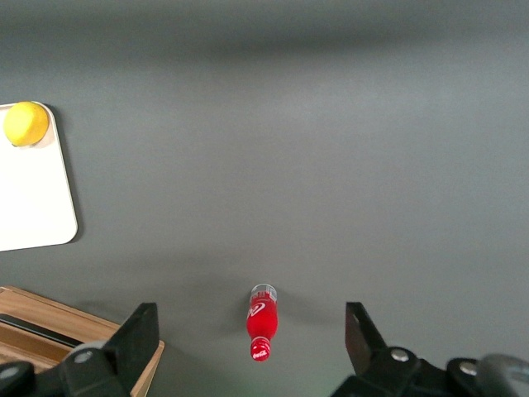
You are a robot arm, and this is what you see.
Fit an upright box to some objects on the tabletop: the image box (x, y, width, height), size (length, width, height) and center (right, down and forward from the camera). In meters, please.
- red bottle: [246, 284, 33, 77], [0.049, 0.048, 0.176], [-0.001, 0.199, 0.548] m

